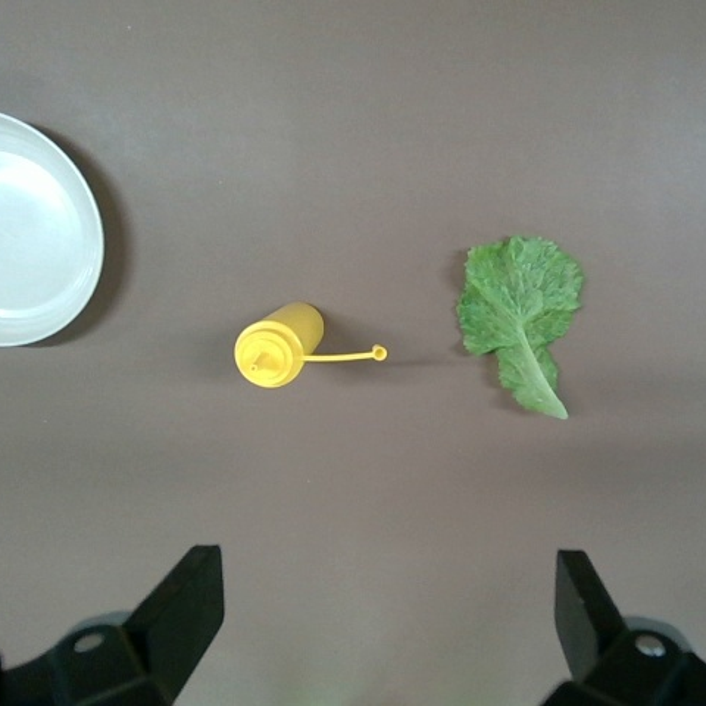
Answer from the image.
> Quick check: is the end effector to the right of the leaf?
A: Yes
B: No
B: No
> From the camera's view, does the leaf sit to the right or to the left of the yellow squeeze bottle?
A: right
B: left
A: right
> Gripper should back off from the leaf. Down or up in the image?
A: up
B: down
B: down
